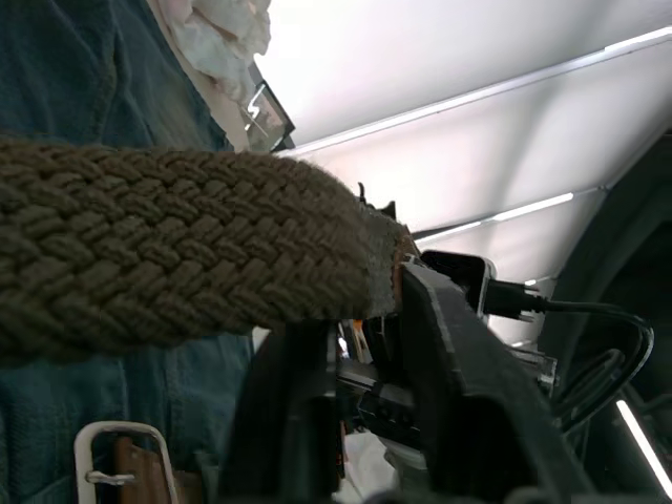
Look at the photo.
What depth does the camera see the spot at pixel (x=185, y=433) at (mm)? No need to be exact. 234 millimeters
What's the camera depth reading for the spot at pixel (x=343, y=277) (mm)? No need to be exact. 66 millimeters
Can you tell how far the spot at pixel (x=557, y=306) is from the camera (mm)? No need to be exact. 206 millimeters
At what distance from the camera does the spot at pixel (x=390, y=405) appear (mm)? No need to be exact. 178 millimeters
Which object has the greater depth, the spot at pixel (x=96, y=117) or the spot at pixel (x=53, y=391)? the spot at pixel (x=96, y=117)
What is the distance between the camera and the spot at pixel (x=51, y=34) (mm)? No need to be exact. 231 millimeters
